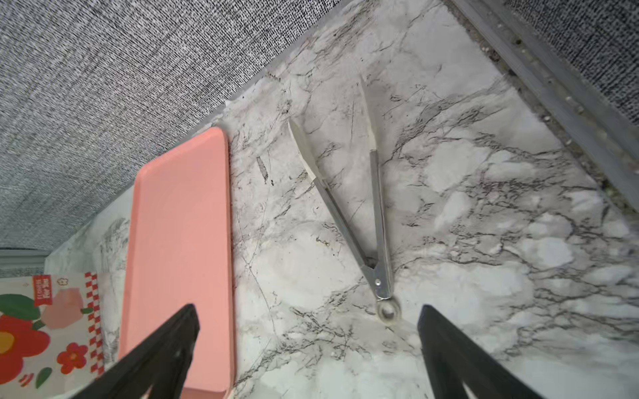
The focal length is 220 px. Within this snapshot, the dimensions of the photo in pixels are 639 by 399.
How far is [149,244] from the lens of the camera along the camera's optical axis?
1.406 feet

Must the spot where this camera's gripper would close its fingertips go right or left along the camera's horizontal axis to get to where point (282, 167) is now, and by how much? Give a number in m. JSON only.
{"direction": "left", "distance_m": 0.039}

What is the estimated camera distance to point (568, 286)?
170mm

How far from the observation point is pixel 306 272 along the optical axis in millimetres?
272

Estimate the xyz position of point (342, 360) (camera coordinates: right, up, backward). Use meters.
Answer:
(0.034, -0.165, -0.233)

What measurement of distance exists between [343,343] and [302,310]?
0.184 ft

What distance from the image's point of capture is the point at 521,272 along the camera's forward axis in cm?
18.3

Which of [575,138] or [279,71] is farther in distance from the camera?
[279,71]

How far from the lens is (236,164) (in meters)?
0.365

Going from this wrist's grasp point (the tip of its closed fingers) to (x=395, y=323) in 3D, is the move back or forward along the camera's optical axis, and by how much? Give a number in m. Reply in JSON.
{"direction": "forward", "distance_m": 0.123}

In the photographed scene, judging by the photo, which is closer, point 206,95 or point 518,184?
point 518,184

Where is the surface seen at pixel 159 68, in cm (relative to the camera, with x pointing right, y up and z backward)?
(-24.5, 18.8, -36.4)

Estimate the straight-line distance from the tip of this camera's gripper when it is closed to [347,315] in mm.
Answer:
169

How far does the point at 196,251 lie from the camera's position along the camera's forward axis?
364 mm

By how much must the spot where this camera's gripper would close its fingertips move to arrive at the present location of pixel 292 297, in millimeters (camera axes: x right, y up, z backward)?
(-20, -70, -180)

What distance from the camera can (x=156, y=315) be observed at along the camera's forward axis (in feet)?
1.248

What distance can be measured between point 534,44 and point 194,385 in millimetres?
585

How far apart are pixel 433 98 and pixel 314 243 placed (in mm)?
203

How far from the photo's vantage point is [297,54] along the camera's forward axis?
13.74 inches

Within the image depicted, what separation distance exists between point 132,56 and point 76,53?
0.221 feet

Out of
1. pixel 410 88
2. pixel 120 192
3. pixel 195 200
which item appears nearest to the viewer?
pixel 410 88

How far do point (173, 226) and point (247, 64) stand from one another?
0.302 metres

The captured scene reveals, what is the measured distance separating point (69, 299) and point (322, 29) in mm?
669

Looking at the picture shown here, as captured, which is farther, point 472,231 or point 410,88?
point 410,88

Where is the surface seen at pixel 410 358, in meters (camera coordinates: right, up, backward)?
(0.093, -0.145, -0.207)

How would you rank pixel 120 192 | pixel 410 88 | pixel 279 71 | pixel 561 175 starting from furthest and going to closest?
pixel 120 192, pixel 279 71, pixel 410 88, pixel 561 175

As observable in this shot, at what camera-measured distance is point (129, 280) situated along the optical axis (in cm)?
43.1
